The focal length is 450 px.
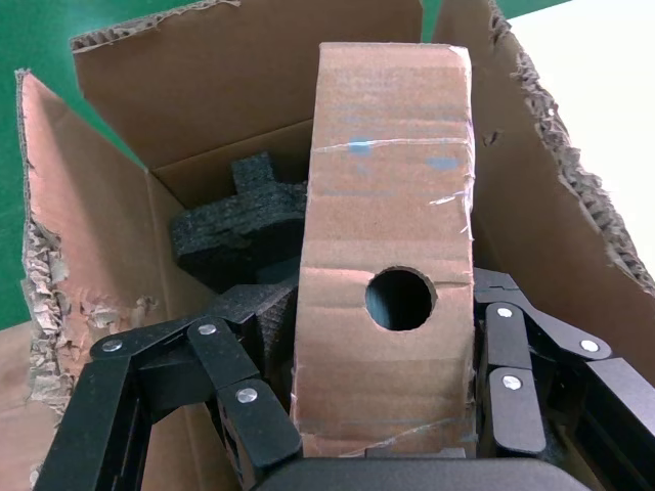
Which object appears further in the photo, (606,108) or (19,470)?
(19,470)

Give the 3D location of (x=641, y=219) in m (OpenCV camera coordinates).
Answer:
(0.304, -0.025, 0.405)

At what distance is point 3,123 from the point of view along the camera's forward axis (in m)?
1.357

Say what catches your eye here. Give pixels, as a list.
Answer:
- foam [237, 220]
- box [390, 247]

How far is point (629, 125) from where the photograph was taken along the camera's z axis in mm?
426

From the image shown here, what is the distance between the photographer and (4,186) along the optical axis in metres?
1.308

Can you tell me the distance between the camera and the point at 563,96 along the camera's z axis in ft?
1.445

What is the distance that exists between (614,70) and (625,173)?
114mm

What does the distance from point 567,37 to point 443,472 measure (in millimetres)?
521

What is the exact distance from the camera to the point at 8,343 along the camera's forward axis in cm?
110.2

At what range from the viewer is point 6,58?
4.580ft

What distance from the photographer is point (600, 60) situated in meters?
0.444

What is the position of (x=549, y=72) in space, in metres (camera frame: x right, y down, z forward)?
(0.232, -0.182, 0.448)

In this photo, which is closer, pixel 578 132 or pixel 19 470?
pixel 578 132

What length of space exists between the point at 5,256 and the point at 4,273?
48mm

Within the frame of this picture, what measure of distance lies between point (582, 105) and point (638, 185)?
0.323 ft

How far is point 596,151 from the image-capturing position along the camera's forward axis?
0.424 meters
